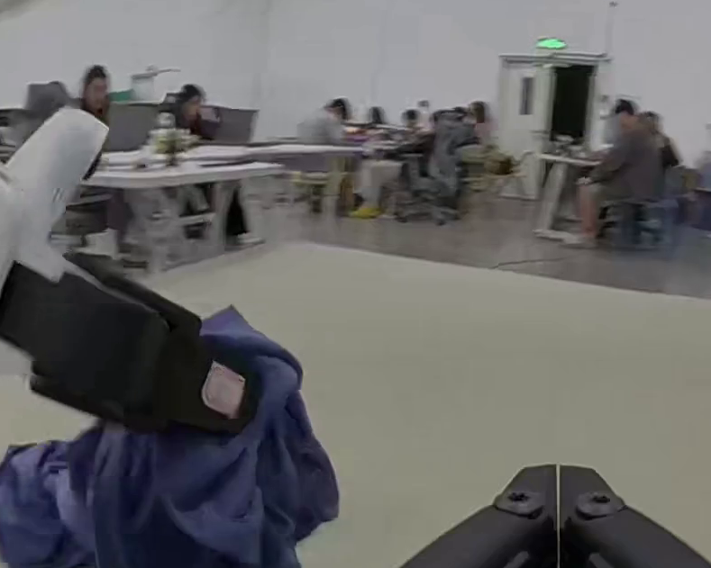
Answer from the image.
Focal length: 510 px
which nearer the surface at x=273, y=6 vs the surface at x=447, y=418 ... The surface at x=447, y=418.
farthest of the surface at x=378, y=480 and the surface at x=610, y=321 ... The surface at x=610, y=321.
sensor-to-surface at x=432, y=104 distance ... 7.3 metres.
the surface at x=402, y=172 camera depth ... 4.9 metres.
